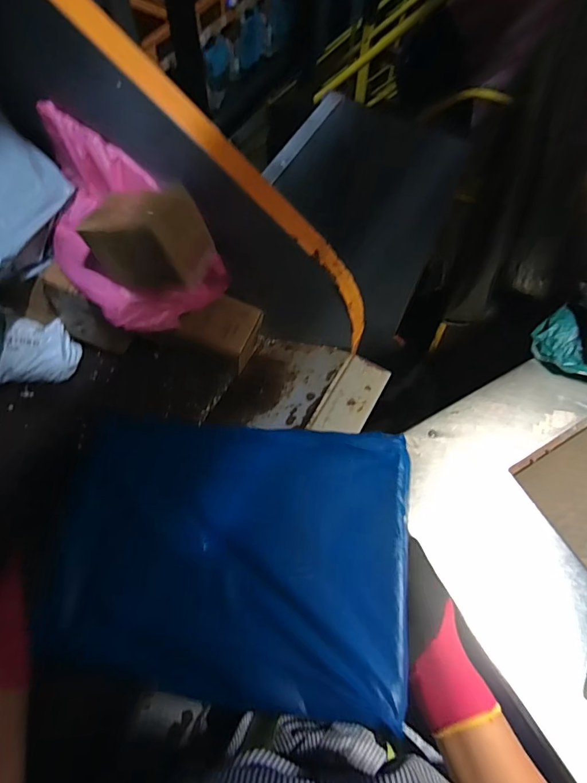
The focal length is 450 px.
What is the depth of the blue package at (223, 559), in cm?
41.2
